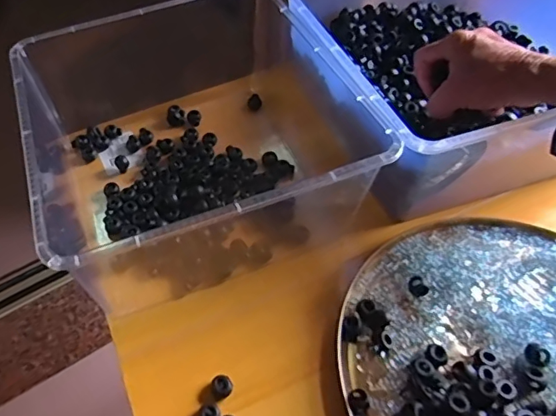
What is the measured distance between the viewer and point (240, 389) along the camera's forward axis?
446mm

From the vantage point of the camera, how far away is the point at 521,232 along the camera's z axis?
21.49 inches

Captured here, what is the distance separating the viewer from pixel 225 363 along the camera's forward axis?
45.8 cm

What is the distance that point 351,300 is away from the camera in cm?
49.4

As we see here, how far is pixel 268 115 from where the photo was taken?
64.5 centimetres

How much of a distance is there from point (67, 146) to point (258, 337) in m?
0.319

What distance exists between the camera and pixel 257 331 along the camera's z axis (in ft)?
1.566

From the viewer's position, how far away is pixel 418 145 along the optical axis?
0.428 metres

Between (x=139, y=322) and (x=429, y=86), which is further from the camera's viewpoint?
(x=429, y=86)

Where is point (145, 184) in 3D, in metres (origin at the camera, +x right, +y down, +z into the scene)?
(-0.148, -0.027, 0.553)

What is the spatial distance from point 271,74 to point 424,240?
0.264 m

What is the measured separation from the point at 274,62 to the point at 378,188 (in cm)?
20.6

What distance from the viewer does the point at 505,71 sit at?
0.449 m

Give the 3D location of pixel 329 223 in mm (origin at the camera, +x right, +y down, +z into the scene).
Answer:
(49, 13, 536)

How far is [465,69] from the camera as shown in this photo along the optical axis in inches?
19.04

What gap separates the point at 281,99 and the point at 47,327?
0.690 m

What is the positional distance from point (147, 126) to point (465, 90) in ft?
1.166

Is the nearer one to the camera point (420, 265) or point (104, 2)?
point (420, 265)

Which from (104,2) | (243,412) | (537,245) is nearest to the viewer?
(243,412)

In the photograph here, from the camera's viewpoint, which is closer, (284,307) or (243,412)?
(243,412)

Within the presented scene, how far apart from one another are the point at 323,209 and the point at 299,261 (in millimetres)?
59

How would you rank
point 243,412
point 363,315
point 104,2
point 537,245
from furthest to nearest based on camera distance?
point 104,2, point 537,245, point 363,315, point 243,412

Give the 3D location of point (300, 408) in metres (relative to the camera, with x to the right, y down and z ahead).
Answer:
(0.014, 0.159, 0.444)
